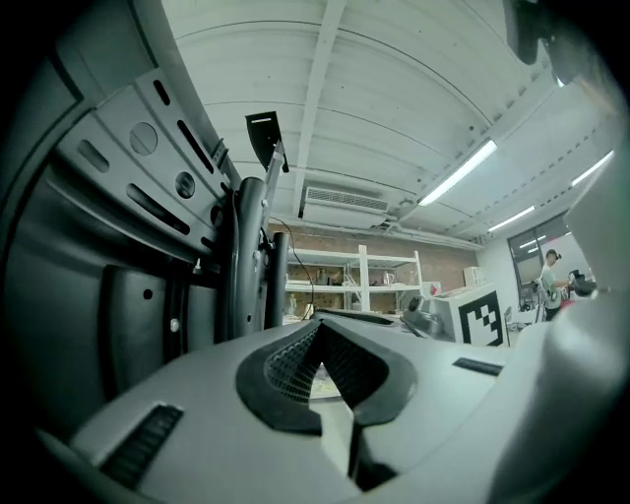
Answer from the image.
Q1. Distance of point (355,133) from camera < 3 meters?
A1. yes

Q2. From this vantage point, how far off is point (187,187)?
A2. 0.13 meters

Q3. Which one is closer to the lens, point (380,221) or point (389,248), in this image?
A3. point (380,221)

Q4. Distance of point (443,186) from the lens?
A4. 1.42 meters

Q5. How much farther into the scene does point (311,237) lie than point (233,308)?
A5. 2.43 meters

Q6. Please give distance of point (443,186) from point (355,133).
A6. 1.21 meters

